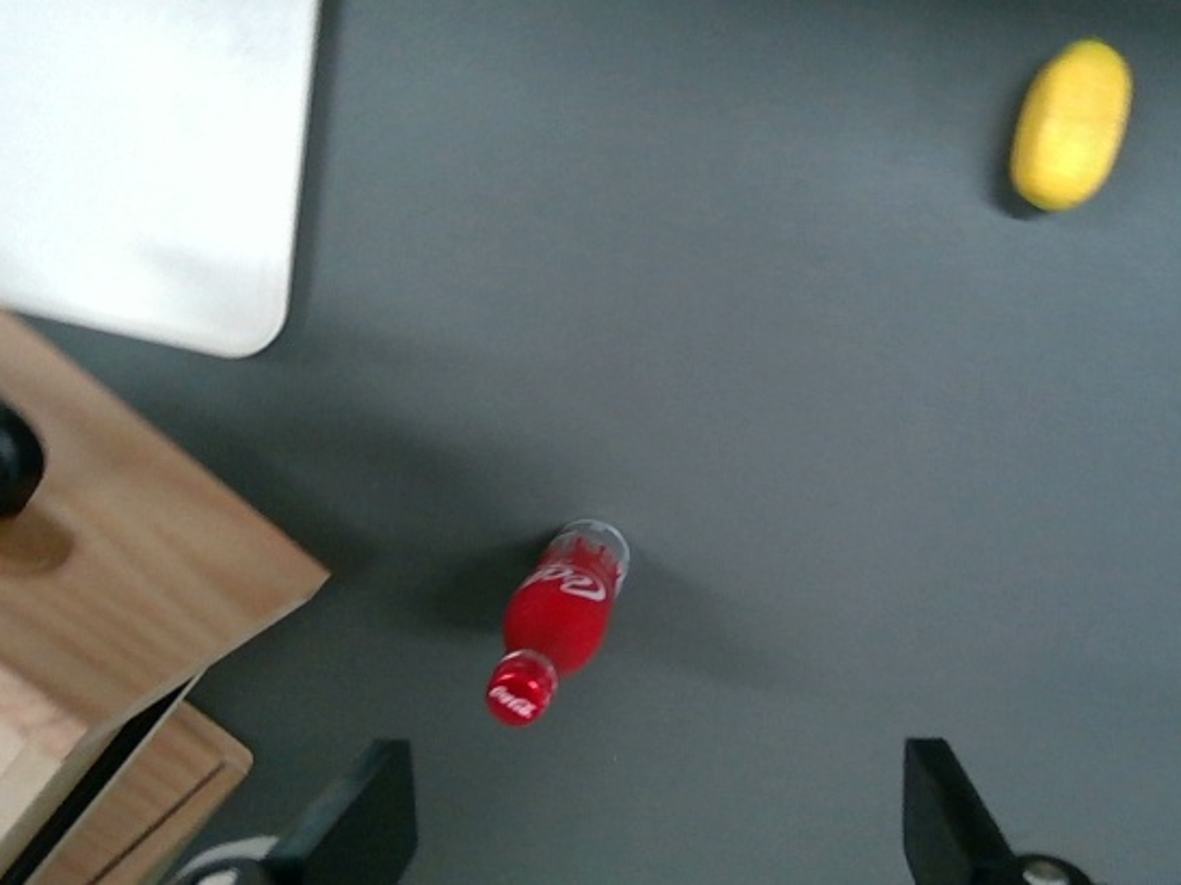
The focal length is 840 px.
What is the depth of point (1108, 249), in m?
0.497
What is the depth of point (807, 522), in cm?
54.3
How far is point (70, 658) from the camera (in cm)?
25.1
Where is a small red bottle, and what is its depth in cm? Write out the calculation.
Position in the image: (565, 600)
Opposite edges: (514, 595), (596, 650)
Size in pixels = sqrt((596 - 514)^2 + (650 - 595)^2) = 99 px
Real size ≈ 5.2 cm
Depth = focal length * real size / size in pixels = 840 * 5.2 / 99 = 44.1 cm
